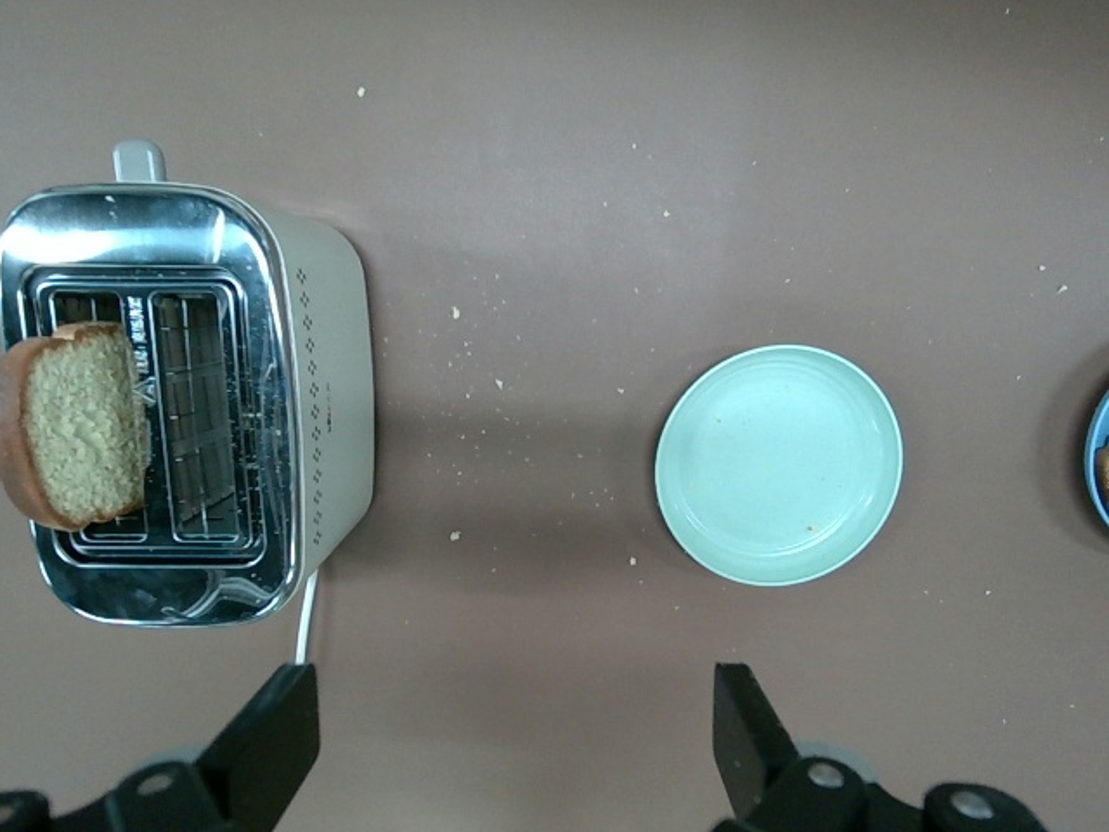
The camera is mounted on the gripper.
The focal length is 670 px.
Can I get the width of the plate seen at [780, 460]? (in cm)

Something like 19.9 cm.

